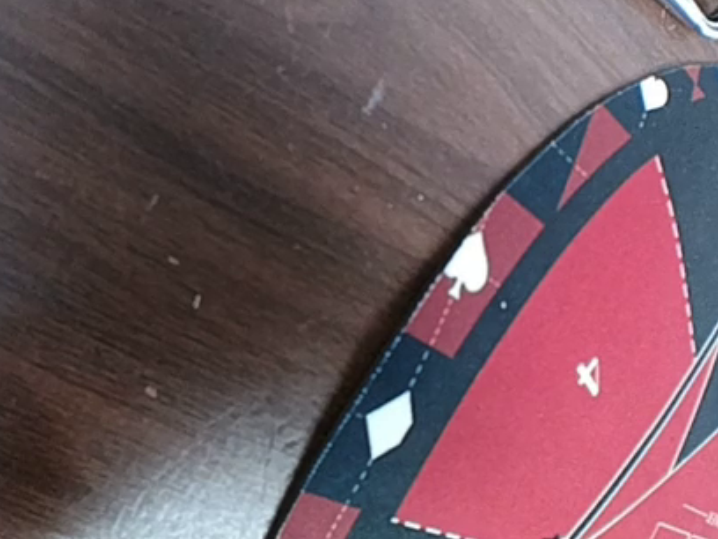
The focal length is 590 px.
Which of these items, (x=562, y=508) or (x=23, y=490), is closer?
(x=23, y=490)

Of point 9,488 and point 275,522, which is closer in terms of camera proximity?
point 9,488

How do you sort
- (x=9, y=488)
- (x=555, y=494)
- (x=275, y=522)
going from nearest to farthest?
(x=9, y=488), (x=275, y=522), (x=555, y=494)

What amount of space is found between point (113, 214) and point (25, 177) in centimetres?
1.8

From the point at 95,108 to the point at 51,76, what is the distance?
0.011m

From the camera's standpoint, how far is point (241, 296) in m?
0.118

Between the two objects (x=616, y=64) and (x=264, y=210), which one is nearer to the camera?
(x=264, y=210)

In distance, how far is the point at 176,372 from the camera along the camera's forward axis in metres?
0.112

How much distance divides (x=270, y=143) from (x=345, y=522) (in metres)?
0.088

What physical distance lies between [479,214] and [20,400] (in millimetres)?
111

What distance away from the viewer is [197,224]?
11.2cm

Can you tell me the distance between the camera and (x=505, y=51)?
0.143 m

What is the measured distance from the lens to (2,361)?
96mm

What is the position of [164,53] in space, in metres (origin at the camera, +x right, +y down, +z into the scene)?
(-0.037, -0.042, 0.106)

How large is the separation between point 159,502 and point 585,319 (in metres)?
0.122

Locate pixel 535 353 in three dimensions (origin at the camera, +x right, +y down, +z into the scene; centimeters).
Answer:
(4.8, 2.2, 15.3)

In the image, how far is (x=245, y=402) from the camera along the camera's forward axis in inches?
4.71

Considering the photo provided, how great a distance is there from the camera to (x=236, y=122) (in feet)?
0.374

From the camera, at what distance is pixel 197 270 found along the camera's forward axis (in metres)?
0.113

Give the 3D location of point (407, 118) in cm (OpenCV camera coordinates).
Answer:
(1.1, -3.4, 13.2)

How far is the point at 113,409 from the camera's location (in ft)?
0.351

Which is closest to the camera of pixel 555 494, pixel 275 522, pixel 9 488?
pixel 9 488

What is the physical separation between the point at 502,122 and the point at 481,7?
0.030 m
